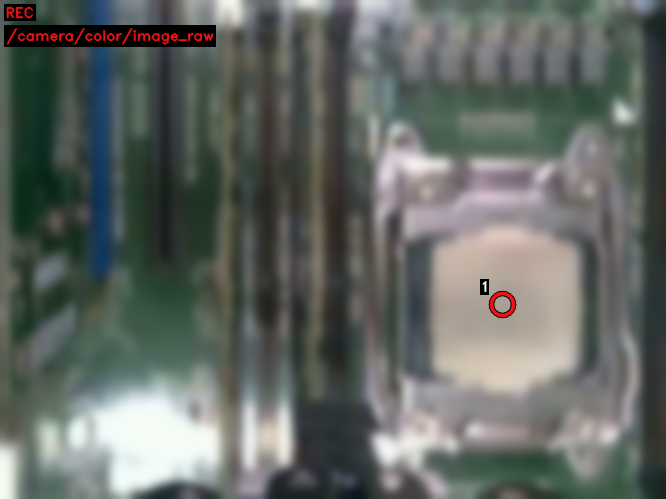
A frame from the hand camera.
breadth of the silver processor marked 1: 4.3cm
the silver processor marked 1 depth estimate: 19.7cm
